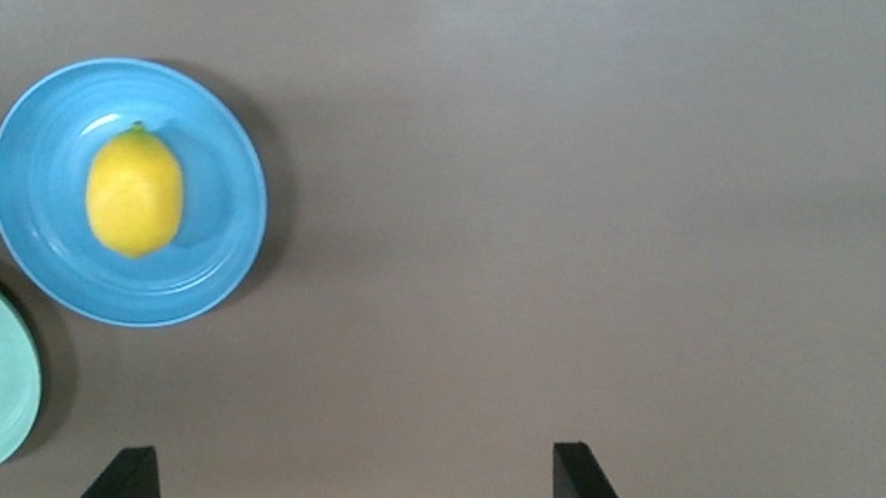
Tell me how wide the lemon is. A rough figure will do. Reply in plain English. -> The lemon has a width of 62mm.
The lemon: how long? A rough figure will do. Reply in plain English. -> The physical length of the lemon comes to roughly 91mm.
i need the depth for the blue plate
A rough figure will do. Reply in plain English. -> The blue plate lies at roughly 499mm from the camera.
